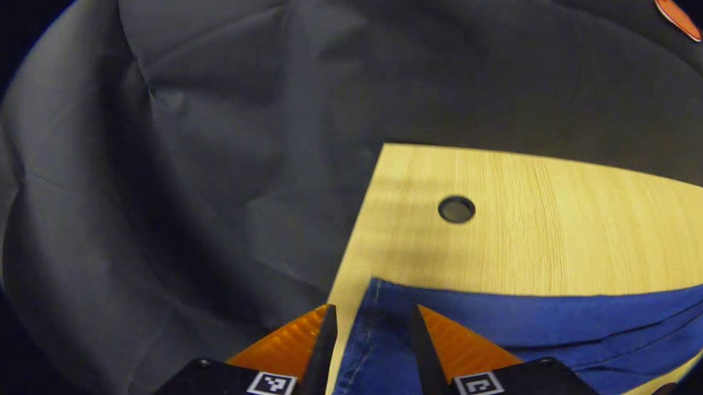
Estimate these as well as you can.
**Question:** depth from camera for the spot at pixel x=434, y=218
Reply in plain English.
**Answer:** The spot at pixel x=434, y=218 sits 39.8 centimetres from the camera.

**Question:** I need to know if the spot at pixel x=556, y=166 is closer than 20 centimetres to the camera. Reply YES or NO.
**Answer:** NO

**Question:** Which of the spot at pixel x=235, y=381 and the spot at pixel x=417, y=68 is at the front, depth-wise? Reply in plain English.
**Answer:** Of the spot at pixel x=417, y=68 and the spot at pixel x=235, y=381, the one nearer the lens is the spot at pixel x=235, y=381.

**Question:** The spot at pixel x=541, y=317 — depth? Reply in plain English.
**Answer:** From the viewpoint of this photo, the spot at pixel x=541, y=317 is 23.7 centimetres away.

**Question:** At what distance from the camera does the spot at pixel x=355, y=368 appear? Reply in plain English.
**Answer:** The camera sees the spot at pixel x=355, y=368 at a depth of 25.5 centimetres.

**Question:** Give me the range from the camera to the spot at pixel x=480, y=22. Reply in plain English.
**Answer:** The distance from the camera to the spot at pixel x=480, y=22 is 22.0 centimetres.

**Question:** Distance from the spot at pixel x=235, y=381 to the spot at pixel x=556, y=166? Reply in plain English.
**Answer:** Between the spot at pixel x=556, y=166 and the spot at pixel x=235, y=381, the distance is 58.5 centimetres.

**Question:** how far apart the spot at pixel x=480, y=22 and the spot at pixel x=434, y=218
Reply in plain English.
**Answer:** The distance separating the spot at pixel x=480, y=22 and the spot at pixel x=434, y=218 is roughly 33.6 centimetres.

